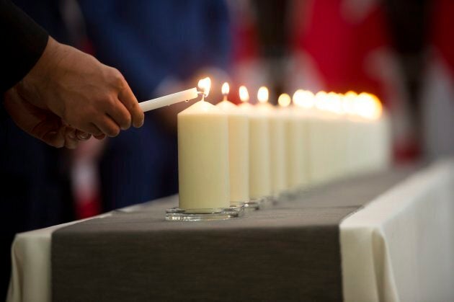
point-to-point distance the round glass coaster at (204, 214)–the white pillar candle at (203, 157) - 0.08 meters
the white pillar candle at (203, 157) width estimate - 0.07 meters
camera range to the round glass coaster at (204, 214) - 1.57 meters
larger by longest dimension, the round glass coaster at (204, 214) vs the white pillar candle at (203, 157) - the white pillar candle
the white pillar candle at (203, 157) distance from viewpoint - 1.58 meters
